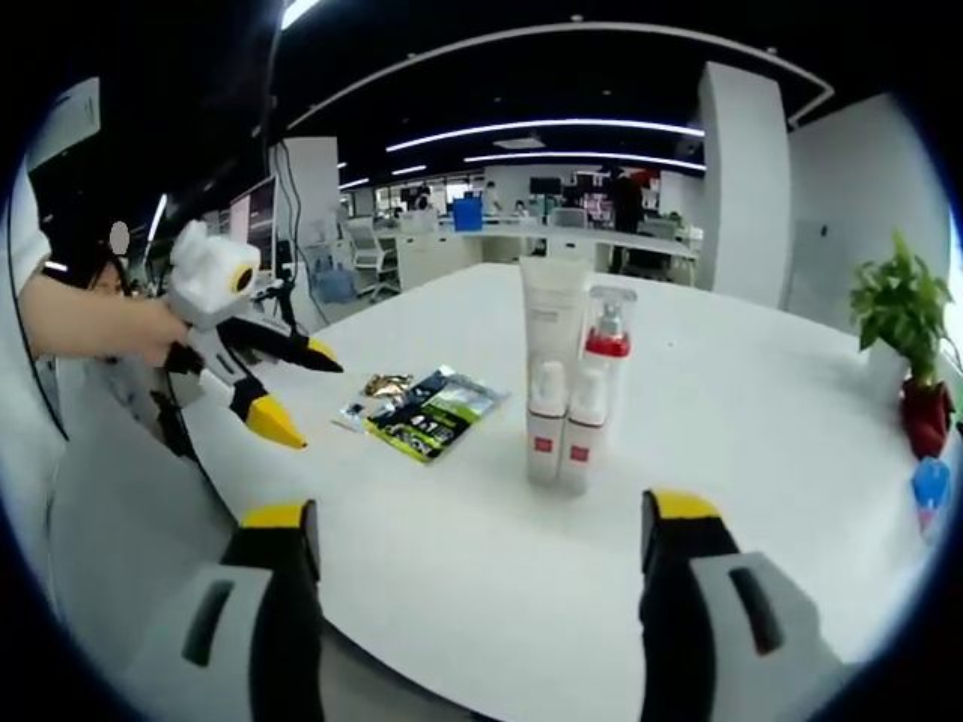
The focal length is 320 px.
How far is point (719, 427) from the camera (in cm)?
30.3
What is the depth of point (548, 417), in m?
0.232
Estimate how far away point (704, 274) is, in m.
2.182
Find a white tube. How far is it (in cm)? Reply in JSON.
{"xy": [552, 282], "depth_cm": 24.4}
